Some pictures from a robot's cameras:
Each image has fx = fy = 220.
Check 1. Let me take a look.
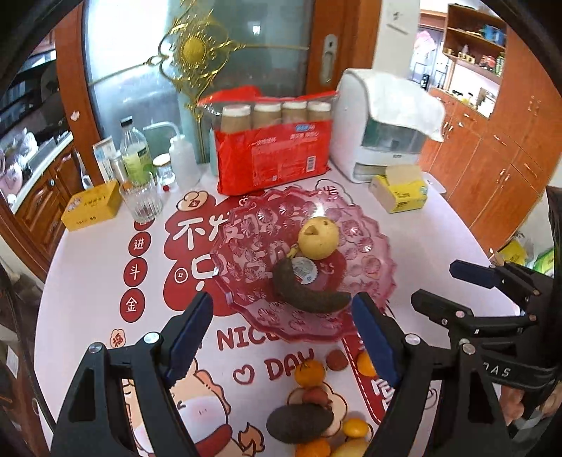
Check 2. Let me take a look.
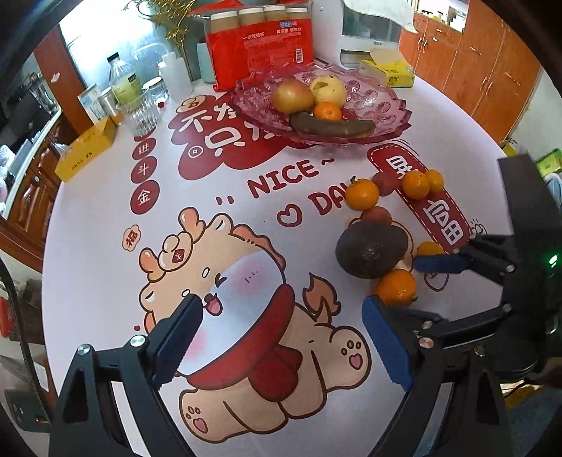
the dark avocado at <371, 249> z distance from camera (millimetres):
174
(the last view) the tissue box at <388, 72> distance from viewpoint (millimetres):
357
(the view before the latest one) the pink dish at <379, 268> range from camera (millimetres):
307
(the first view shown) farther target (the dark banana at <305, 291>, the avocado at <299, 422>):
dark banana
